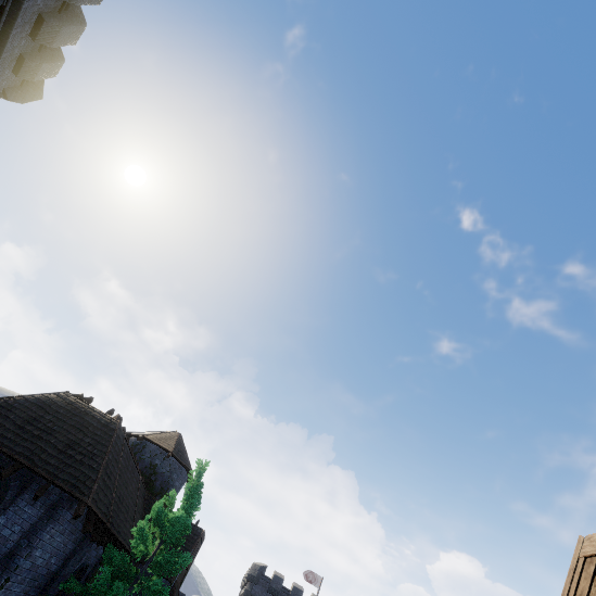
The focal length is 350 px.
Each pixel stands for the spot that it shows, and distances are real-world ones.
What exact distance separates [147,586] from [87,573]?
5629 mm

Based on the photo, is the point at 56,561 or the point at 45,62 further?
the point at 45,62

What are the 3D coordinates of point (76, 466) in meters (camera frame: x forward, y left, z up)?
(12.60, 8.07, -6.20)

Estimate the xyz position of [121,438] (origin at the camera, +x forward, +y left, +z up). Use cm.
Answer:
(1578, 807, -646)

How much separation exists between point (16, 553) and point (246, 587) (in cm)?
3891

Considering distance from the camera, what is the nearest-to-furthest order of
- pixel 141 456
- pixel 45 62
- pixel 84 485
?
pixel 84 485 < pixel 45 62 < pixel 141 456

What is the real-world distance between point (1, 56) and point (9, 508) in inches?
681

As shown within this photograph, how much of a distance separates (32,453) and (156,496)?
13.7m

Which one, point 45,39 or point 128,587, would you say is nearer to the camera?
point 128,587

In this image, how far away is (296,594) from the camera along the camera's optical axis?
39233 mm

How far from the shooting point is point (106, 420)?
602 inches

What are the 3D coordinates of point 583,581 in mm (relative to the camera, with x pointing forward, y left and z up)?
(6485, -5572, -5542)

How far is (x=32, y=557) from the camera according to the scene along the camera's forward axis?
10.8 metres

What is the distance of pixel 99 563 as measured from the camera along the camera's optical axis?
15919 mm

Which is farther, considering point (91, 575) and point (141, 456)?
point (141, 456)

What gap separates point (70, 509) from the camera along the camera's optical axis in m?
11.7

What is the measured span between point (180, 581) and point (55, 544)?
53.3 feet

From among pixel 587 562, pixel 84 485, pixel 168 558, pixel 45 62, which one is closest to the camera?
pixel 587 562

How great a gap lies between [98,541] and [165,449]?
1095cm

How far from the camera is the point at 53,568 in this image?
40.6ft

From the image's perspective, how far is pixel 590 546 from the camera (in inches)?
262

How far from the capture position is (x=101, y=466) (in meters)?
13.0

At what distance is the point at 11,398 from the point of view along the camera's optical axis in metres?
14.4
